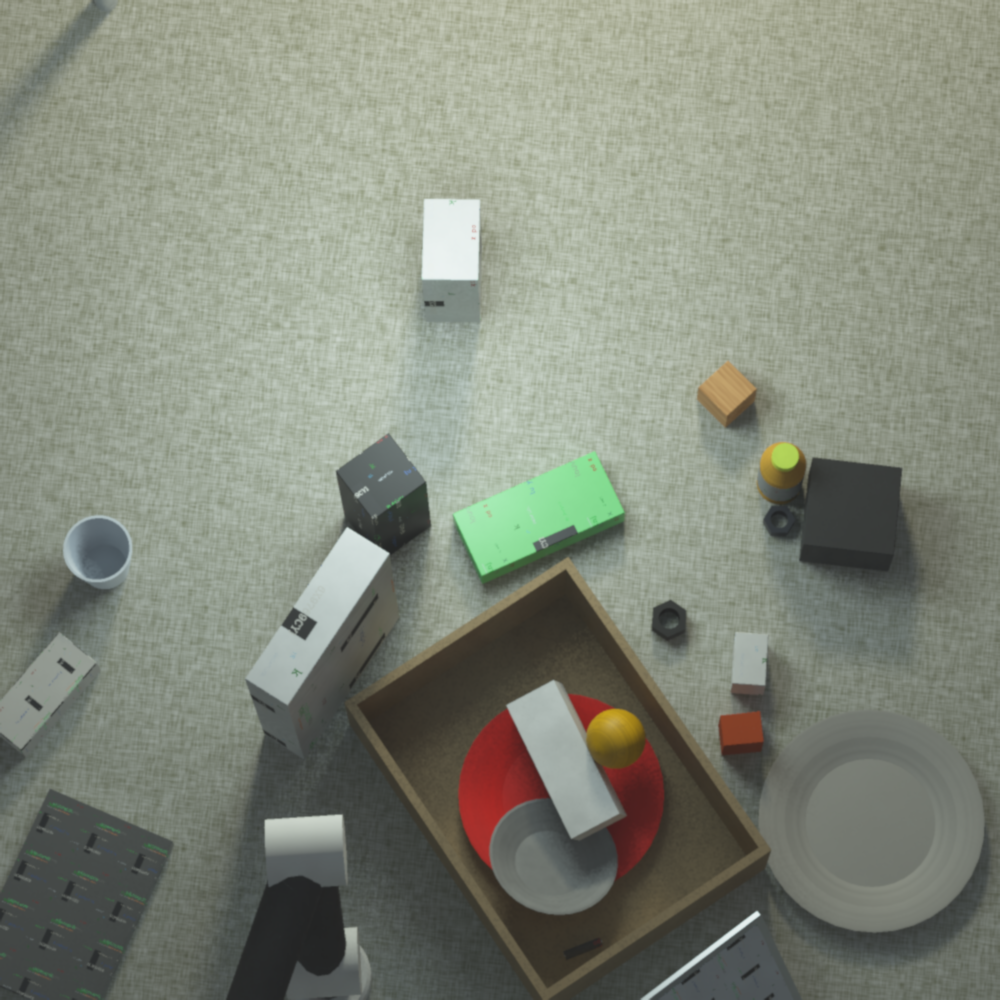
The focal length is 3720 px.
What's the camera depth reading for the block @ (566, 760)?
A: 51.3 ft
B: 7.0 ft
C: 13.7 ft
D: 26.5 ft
C
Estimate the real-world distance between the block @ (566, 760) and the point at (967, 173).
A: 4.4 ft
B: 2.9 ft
B
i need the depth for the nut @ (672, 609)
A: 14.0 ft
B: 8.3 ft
A
